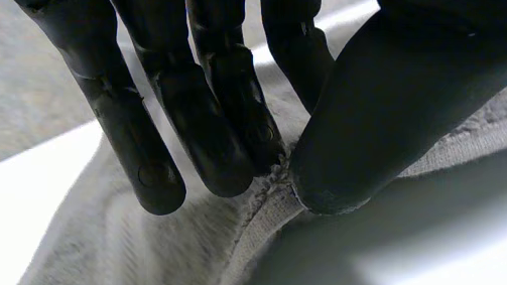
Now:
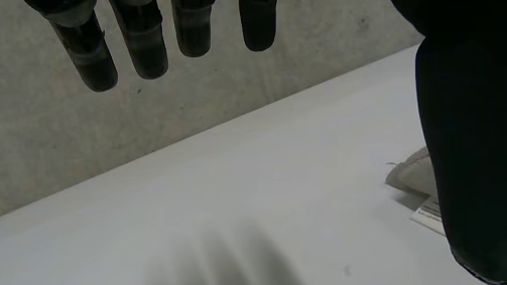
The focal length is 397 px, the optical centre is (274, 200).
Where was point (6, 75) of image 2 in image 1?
out of view
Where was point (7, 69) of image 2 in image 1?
out of view
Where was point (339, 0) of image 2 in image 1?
out of view
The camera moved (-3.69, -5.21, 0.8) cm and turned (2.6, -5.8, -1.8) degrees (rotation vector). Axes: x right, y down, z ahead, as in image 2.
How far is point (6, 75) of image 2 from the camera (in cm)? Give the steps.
Same point in image 1: out of view, so can't triangulate
Estimated depth ≈ 55.8 cm
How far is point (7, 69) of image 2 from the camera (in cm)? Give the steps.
Same point in image 1: out of view, so can't triangulate
Estimated depth ≈ 55.6 cm
